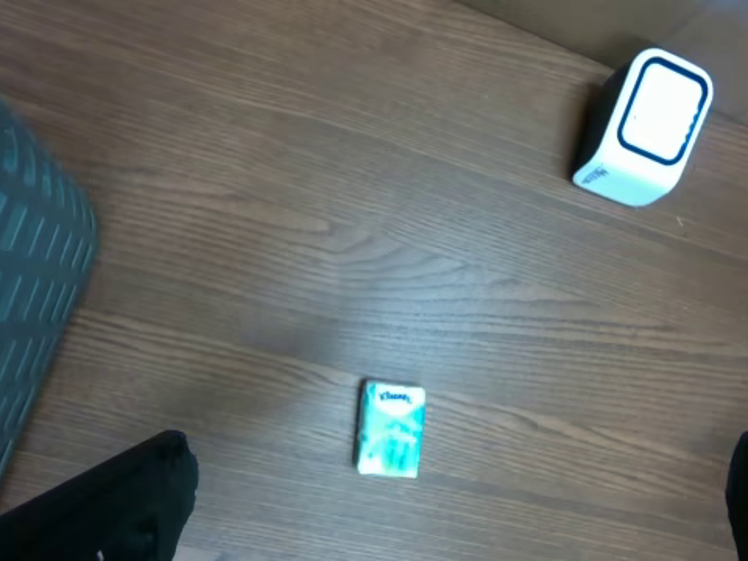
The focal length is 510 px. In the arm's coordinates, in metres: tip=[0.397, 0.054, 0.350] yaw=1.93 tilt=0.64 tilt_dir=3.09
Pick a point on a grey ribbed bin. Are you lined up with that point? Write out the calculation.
Grey ribbed bin: pixel (17, 217)
Spot straight below the gripper: (321, 368)
Offset right in the picture: about -0.158 m
Offset up in the picture: about 0.082 m
Picture right, in the arm's axes = (cos(yaw), sin(yaw)) = (cos(1.93), sin(1.93)) = (-0.352, 0.936)
Picture up, in the arm's axes = (-sin(yaw), cos(yaw)) = (-0.936, -0.352)
Move = offset right * picture right + offset up * picture up = -0.158 * (-0.352, 0.936) + 0.082 * (-0.936, -0.352) = (-0.021, -0.177) m
New position = tip + move = (0.397, 0.054) + (-0.021, -0.177) = (0.376, -0.123) m
Length of the move = sqrt((-0.021)^2 + (-0.177)^2) = 0.178 m
Lined up (within 0.02 m)? 0.178 >= 0.02, so no
